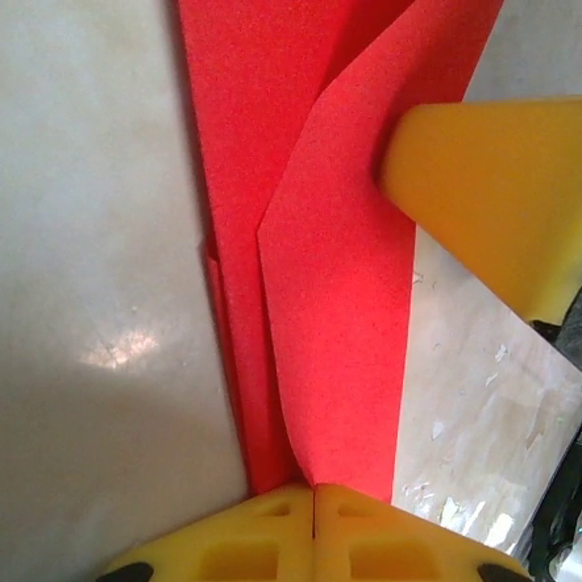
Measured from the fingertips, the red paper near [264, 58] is 0.074 m away.
